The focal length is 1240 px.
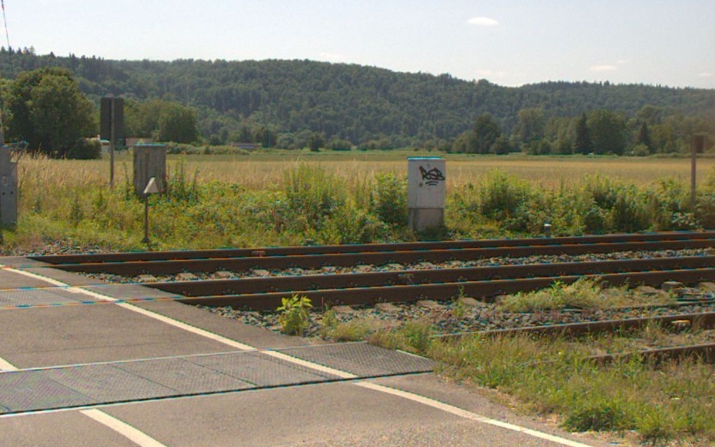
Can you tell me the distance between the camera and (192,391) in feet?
27.8

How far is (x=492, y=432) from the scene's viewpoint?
746 cm

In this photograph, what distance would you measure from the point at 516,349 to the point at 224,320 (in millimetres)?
2991

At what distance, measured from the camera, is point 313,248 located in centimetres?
2057

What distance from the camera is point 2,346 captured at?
33.1ft

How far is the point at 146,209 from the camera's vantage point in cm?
2238

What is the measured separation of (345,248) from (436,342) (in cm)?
1044

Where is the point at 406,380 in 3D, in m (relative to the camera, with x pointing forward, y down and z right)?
(9.08, 1.09, 0.35)

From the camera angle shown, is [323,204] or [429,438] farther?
[323,204]

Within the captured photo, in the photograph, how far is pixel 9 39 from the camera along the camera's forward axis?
20196mm

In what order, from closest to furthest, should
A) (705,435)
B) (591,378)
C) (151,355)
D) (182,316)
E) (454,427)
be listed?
1. (705,435)
2. (454,427)
3. (591,378)
4. (151,355)
5. (182,316)

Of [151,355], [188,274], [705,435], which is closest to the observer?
[705,435]

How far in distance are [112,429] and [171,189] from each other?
660 inches

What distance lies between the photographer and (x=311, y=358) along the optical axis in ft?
32.8

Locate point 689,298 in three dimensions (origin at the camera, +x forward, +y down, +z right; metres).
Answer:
(14.96, 0.83, 3.89)

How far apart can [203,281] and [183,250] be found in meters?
5.96

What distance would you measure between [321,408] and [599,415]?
1.73 m

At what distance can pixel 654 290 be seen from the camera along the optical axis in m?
15.7

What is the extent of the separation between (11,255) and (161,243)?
3116 mm

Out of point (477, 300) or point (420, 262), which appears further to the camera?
point (420, 262)

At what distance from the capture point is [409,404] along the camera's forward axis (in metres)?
8.14

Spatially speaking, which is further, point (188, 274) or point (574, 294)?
point (188, 274)

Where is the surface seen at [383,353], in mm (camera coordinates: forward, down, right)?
(10334, 1023, 214)
